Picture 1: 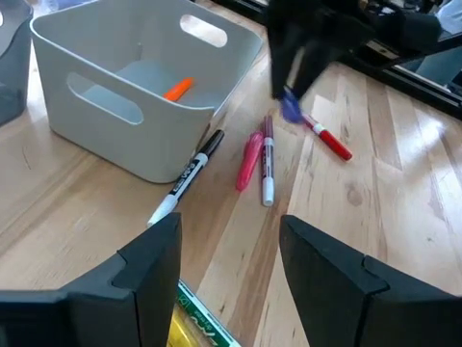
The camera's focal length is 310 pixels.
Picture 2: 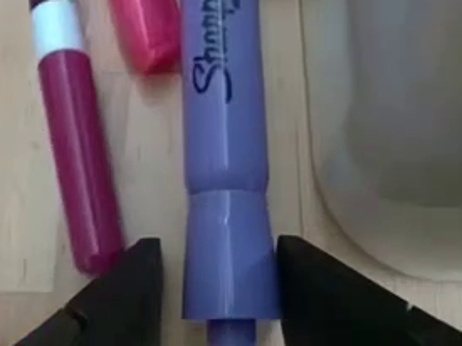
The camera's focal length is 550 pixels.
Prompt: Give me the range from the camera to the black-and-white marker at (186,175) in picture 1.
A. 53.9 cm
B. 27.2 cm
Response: B. 27.2 cm

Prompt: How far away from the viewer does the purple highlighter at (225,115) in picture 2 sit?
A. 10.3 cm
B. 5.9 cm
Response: A. 10.3 cm

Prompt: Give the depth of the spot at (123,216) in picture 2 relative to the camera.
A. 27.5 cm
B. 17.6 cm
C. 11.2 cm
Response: C. 11.2 cm

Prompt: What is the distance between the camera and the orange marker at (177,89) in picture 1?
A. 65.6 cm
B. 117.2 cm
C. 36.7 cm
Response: C. 36.7 cm

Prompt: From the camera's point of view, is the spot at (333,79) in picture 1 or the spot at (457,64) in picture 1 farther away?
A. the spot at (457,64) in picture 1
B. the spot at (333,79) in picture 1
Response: A. the spot at (457,64) in picture 1

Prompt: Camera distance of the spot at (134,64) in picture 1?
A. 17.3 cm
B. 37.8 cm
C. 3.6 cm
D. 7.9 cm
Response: B. 37.8 cm

